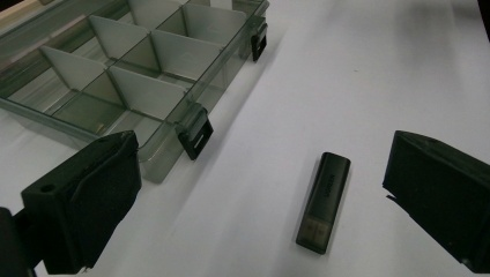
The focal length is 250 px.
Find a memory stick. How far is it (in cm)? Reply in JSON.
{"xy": [323, 202], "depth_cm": 14.4}
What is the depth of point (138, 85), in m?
0.17
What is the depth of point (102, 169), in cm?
6.8
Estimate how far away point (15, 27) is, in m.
0.27
